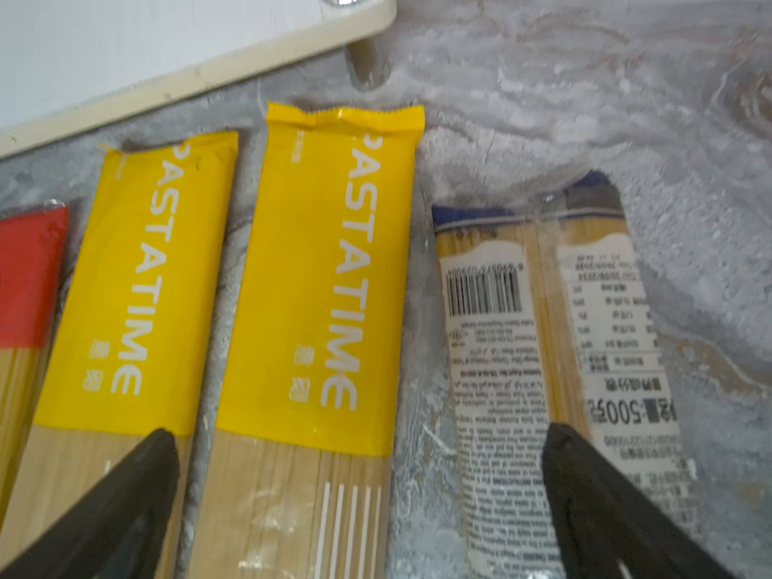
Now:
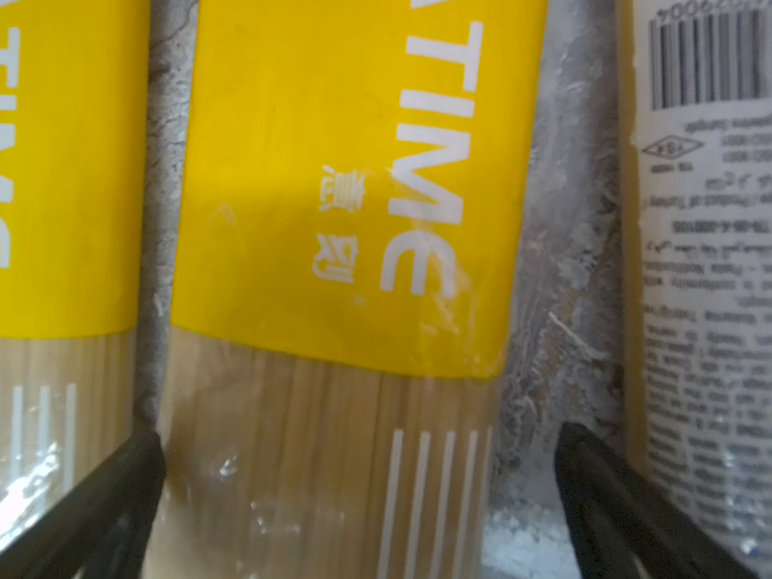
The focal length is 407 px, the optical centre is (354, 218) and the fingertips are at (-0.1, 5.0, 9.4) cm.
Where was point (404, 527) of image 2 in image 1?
[330, 545]
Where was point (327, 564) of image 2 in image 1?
[289, 566]
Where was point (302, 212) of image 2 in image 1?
[285, 366]
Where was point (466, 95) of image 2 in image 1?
[361, 311]
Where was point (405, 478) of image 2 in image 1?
[331, 513]
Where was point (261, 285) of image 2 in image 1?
[262, 404]
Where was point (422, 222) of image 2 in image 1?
[341, 371]
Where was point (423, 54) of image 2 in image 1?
[341, 293]
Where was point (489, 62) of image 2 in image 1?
[371, 296]
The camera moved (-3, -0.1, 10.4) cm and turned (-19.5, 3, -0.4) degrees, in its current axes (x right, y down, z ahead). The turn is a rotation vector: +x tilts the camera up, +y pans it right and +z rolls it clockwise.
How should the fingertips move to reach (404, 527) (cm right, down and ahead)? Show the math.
Match in image 1: (330, 545)
Lens distortion: small, but non-square pixels can throw off triangulation
Depth ~ 8.6 cm
Right of the camera ~ 1.1 cm
Down from the camera ~ 6.2 cm
From the fingertips = (right, down, depth) - fingertips = (1.1, 6.2, 8.6) - (-0.1, 5.0, 9.4) = (1.2, 1.2, -0.8) cm
Is that point where the fingertips would close? yes
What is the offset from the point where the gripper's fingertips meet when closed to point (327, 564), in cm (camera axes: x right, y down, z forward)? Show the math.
Match in image 1: (289, 566)
Lens distortion: small
Without the rotation = (289, 566) rotated by (19.5, -3, 0.4) degrees = (279, 376)
Shift in y = 376 - 564 = -188 px
Pixels from centre = 376 - 218 = 158 px
Depth = (focal length * move down - pixels from centre * move ahead) / shift = (407 * (-0.1) - 158 * 10.4) / (-188) = (-40.7 - 1643.2) / (-188) = -1683.9 / (-188) = 9.0 cm
Right of the camera ~ -0.6 cm
Down from the camera ~ 7.2 cm
From the fingertips = (right, down, depth) - fingertips = (-0.6, 7.2, 9.0) - (-0.1, 5.0, 9.4) = (-0.5, 2.2, -0.4) cm
Is that point where the fingertips would close? maybe
